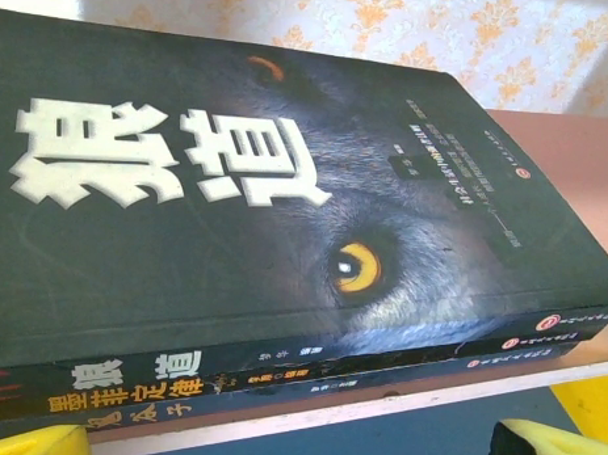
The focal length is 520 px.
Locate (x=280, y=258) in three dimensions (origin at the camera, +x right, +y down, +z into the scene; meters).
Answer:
(-0.007, 0.009, 0.142)

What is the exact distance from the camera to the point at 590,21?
59.8cm

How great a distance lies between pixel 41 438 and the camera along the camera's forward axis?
80mm

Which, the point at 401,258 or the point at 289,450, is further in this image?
the point at 289,450

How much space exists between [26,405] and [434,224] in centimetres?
12.8

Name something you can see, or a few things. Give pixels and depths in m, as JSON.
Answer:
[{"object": "black wolf-cover book", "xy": [264, 203], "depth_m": 0.156}]

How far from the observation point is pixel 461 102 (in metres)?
0.246

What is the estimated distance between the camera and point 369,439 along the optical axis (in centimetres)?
44.5

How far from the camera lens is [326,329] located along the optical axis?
12.9 centimetres

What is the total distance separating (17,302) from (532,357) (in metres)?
0.169

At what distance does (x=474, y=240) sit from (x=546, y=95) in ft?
1.855

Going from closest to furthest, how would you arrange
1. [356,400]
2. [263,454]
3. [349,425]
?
1. [356,400]
2. [263,454]
3. [349,425]

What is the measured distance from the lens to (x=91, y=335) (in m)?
0.110

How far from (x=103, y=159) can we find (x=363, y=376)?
0.334 ft

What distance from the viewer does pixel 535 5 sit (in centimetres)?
55.9

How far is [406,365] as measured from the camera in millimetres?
160

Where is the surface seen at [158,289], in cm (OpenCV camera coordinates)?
(-3.5, 1.5, 12.3)

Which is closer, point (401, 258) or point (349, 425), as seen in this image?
point (401, 258)
